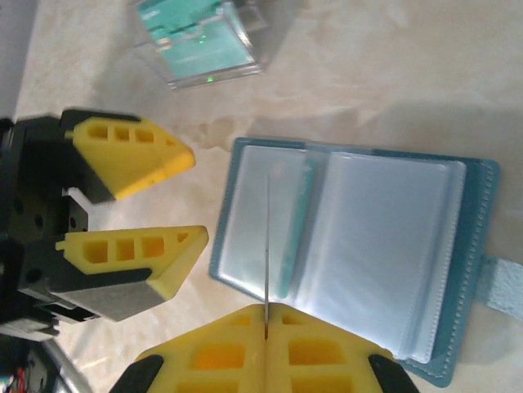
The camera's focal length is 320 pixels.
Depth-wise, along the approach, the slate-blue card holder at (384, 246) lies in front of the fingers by 66 mm.
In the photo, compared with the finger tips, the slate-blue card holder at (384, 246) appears higher.
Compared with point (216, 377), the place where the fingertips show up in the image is higher.
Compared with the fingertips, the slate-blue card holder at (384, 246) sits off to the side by 61 mm to the right.
